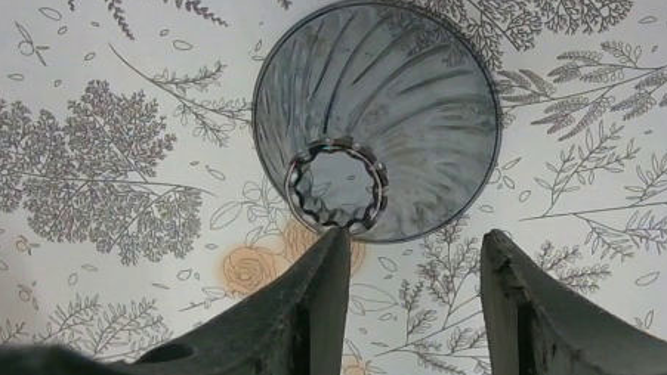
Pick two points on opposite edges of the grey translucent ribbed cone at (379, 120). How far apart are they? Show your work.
Actual size ≈ 10.9 cm
Opposite edges: (252, 120), (499, 120)
Size in pixels = 499 - 252 = 247 px
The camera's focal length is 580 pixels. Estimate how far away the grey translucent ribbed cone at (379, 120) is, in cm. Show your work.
Depth = focal length * actual size / size in pixels = 580 * 10.9 / 247 = 25.6 cm
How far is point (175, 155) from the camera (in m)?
0.266
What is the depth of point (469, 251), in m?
0.269
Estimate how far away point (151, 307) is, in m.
0.292
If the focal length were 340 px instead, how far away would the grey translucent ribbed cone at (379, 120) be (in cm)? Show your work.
Depth = focal length * actual size / size in pixels = 340 * 10.9 / 247 = 15.0 cm
